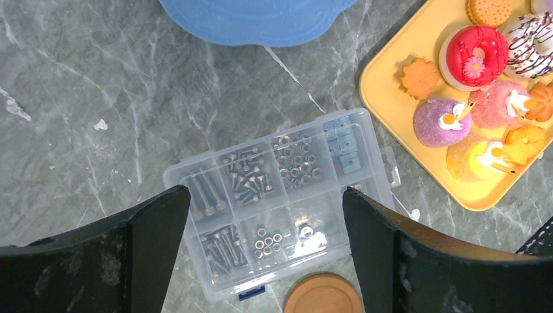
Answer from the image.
To centre the yellow tray seen at x=440, y=17 in the photo, should the camera be panned right or left?
A. left
B. right
Answer:
B
Which direction, right or left, in the camera's frame, would you tell someone to slide the red doughnut so it sits level with the gripper side to side?
A. left
B. right
Answer:
A
